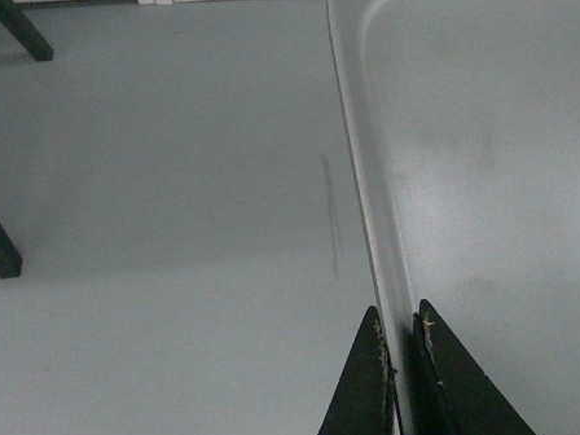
pixel column 447, row 201 camera range (inches): 4.4
camera range to pixel column 465, row 255 (inches): 4.2
distance camera to pixel column 449, row 87 (inches): 4.9
pixel column 576, row 189 range from camera (inches): 4.4
pixel column 381, row 277 z-depth (inches): 3.8
